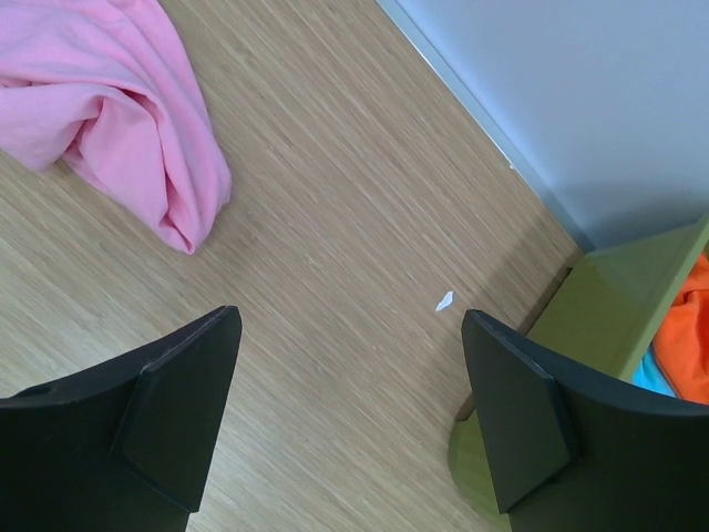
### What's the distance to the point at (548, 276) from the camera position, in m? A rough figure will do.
The camera is 0.52 m from the point at (548, 276).

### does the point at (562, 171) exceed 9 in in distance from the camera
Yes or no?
Yes

